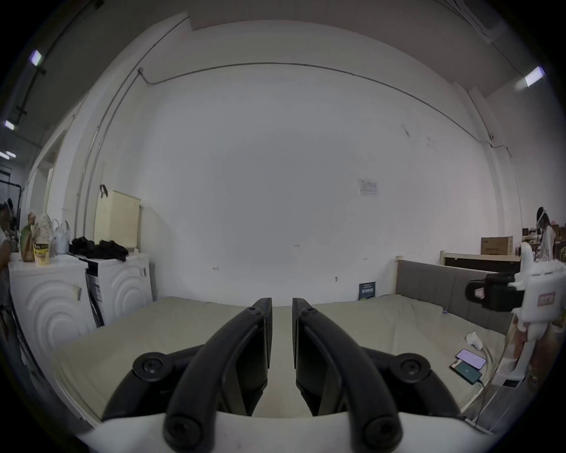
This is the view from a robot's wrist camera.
Q: The surface at (376,347) is it farther from camera than the surface at (280,310)? Write 1 for yes and 0 for no.
A: 0
Q: Depth reading at the surface at (342,113)? (in centimeters)
A: 145
Q: Which lies at a shorter distance from the camera: the surface at (348,153) or the surface at (399,281)?
A: surface at (399,281)
Q: Can you tell how far the surface at (393,208) is from the camera? (in centimeters)
A: 139
Q: What is the depth value of the surface at (200,140)? (in centimeters)
A: 133
